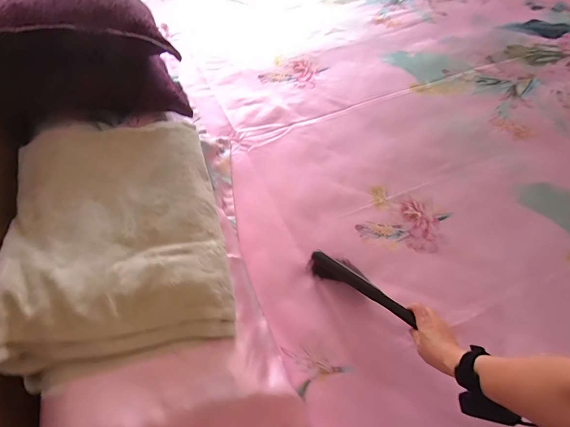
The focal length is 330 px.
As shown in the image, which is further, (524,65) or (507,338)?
(524,65)

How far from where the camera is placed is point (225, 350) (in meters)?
0.551

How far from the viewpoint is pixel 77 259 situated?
0.539m

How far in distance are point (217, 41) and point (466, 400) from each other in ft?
4.447

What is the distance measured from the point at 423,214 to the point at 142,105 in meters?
0.729

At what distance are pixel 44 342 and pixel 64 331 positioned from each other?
0.096 feet

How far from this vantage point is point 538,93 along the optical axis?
3.415 ft

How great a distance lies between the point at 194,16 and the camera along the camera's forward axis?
125.6cm

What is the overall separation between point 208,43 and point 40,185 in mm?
964

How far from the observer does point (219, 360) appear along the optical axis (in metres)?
0.546

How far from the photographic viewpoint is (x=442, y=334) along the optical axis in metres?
0.561

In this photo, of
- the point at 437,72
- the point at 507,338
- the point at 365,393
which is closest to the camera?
the point at 365,393

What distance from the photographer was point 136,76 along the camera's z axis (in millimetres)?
746

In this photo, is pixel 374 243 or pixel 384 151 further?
pixel 384 151

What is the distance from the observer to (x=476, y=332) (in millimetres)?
689

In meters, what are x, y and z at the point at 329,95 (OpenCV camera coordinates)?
(0.129, -0.351, 1.003)

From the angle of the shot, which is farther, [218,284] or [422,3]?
[422,3]

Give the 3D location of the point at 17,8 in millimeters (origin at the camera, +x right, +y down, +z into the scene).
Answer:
(-536, -412, 622)

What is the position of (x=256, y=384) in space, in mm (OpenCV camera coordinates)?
(-48, 278, 537)

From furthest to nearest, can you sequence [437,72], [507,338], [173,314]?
[437,72], [507,338], [173,314]

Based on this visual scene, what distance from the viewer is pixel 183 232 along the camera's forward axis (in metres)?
0.626

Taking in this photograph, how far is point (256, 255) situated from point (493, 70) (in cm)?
94.5

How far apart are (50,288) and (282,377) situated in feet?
1.324
